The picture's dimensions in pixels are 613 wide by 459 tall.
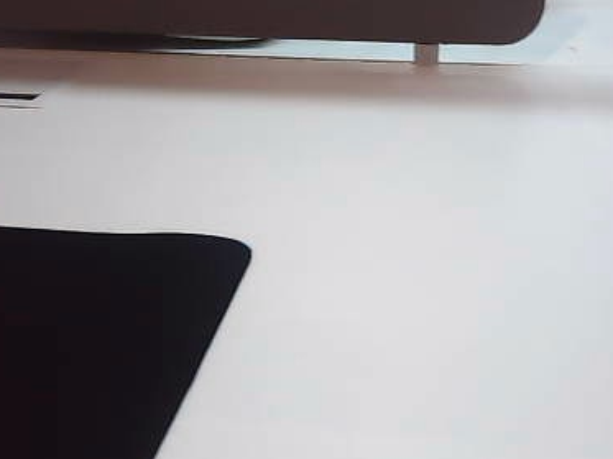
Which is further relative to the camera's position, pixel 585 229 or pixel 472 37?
pixel 472 37

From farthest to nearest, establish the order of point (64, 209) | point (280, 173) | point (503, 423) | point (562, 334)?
1. point (280, 173)
2. point (64, 209)
3. point (562, 334)
4. point (503, 423)

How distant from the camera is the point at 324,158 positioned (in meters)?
0.531

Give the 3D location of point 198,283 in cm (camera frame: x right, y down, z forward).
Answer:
(-5.7, 2.9, 39.5)

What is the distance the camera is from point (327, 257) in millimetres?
417

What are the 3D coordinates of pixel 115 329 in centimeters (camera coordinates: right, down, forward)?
(-9.1, 4.8, 36.4)

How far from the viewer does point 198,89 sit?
2.177ft

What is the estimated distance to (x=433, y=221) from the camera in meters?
0.449

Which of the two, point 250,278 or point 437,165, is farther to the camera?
point 437,165

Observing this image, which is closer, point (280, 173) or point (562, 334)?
point (562, 334)

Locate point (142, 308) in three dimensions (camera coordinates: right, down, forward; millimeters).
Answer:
(-82, 40, 378)

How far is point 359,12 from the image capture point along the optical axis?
2.246 ft

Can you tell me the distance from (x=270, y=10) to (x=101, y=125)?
20.2 cm

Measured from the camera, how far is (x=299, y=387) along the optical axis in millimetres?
325

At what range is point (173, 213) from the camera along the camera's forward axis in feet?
1.547

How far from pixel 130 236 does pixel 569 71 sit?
1.433 feet

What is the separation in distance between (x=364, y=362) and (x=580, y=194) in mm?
214

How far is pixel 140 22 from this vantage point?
736mm

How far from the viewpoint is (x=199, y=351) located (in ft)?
1.133

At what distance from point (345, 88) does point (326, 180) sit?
17.9 cm

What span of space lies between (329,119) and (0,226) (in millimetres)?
255

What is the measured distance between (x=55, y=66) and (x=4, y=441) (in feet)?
1.653

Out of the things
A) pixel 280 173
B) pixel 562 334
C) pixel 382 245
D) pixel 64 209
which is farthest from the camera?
pixel 280 173
